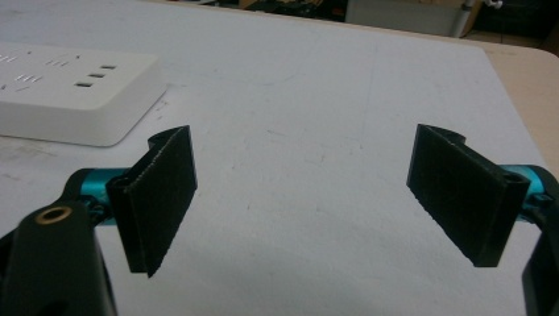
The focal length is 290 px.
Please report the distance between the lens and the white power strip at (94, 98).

about 0.180 m

